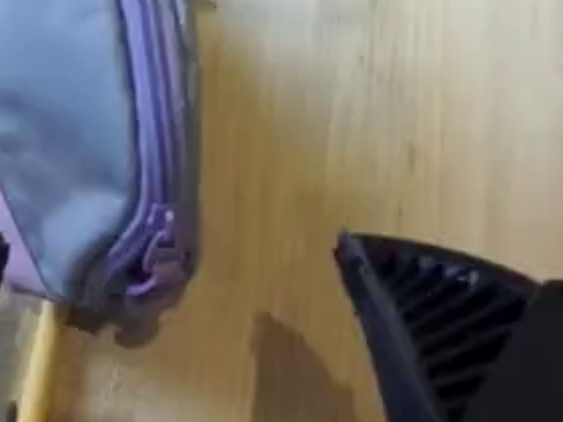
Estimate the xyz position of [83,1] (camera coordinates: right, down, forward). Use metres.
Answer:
(-0.059, -0.063, 0.212)

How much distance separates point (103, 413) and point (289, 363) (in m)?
0.077

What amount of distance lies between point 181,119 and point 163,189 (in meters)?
0.021

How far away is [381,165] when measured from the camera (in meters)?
0.340

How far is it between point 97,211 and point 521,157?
8.76 inches

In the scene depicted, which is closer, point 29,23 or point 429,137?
point 29,23

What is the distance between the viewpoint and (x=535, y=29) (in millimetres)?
391

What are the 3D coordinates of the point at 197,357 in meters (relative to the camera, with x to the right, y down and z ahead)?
(-0.033, 0.058, 0.287)

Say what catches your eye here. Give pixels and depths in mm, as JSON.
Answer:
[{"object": "tan pen", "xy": [35, 395], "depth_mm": 256}]

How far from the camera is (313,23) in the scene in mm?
350

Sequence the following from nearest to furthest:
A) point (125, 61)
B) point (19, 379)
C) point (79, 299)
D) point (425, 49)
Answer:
point (125, 61), point (79, 299), point (19, 379), point (425, 49)

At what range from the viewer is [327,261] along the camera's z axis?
31.7cm

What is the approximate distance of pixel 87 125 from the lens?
215 millimetres

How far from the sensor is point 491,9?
1.265 ft

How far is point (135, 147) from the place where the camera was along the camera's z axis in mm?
209

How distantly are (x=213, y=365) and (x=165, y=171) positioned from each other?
10.6 cm

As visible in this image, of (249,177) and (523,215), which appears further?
(523,215)

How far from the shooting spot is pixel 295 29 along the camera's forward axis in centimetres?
34.7
